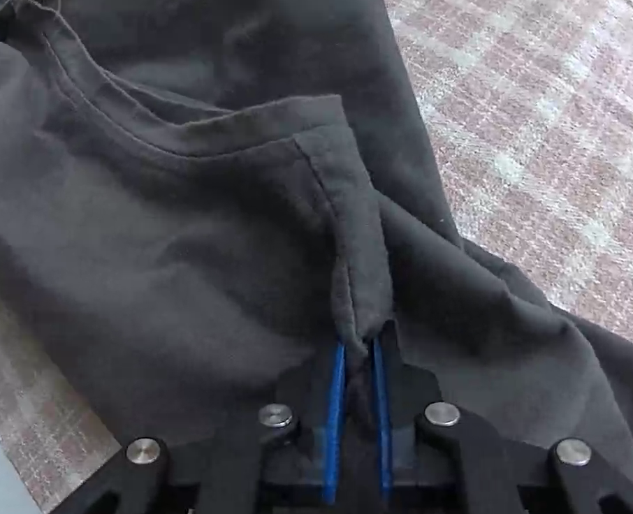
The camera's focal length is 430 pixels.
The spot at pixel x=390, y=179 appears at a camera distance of 14 centimetres.
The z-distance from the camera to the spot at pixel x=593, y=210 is 16 centimetres.
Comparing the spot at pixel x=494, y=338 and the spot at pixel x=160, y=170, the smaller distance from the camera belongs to the spot at pixel x=494, y=338.
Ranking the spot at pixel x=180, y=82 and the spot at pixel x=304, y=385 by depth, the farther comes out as the spot at pixel x=180, y=82.
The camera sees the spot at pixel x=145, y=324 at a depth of 13 centimetres.
